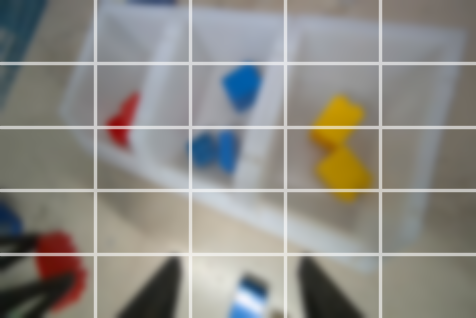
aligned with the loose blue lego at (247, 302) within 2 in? Nope.
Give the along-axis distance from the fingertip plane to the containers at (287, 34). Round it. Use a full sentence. The containers at (287, 34) lie ahead of the gripper tips, along the gripper axis, by 5 in.
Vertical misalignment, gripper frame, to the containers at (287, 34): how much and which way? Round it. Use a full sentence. Relative to where the jaws point in the wrist view, the containers at (287, 34) are 4 in up.
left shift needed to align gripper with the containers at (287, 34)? Nope.
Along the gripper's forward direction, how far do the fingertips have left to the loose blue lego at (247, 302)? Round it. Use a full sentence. The loose blue lego at (247, 302) lies ahead of the gripper tips, along the gripper axis, by 2 in.
